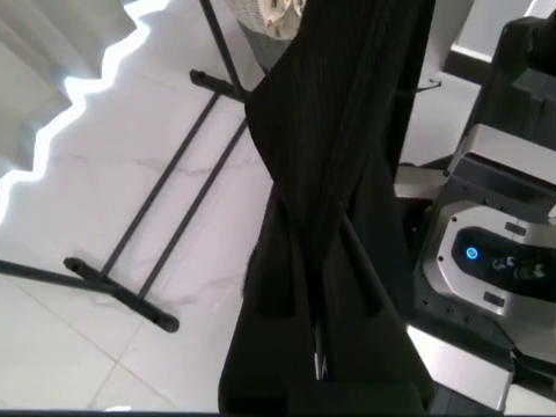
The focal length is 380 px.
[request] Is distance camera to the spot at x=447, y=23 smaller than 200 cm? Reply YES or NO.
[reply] YES
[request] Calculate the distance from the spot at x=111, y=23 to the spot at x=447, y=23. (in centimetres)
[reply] ~112.1 cm
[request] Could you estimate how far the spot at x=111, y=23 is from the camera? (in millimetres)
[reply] Roughly 1262 mm.
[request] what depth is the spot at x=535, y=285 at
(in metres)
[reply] I'd say 0.490 m.
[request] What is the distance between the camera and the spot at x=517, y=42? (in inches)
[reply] Close to 23.6 in.
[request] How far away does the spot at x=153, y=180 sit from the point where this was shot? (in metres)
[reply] 1.195 m from the camera.
